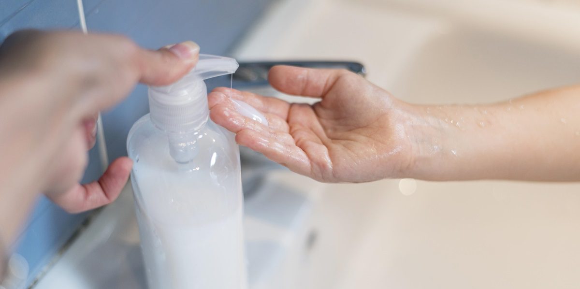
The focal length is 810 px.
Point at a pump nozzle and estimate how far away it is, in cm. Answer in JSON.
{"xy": [186, 104], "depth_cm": 47.4}
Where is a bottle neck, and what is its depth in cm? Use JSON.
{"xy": [179, 108], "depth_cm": 47.3}
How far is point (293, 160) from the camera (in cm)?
55.5
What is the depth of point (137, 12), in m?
0.59
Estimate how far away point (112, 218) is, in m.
0.62
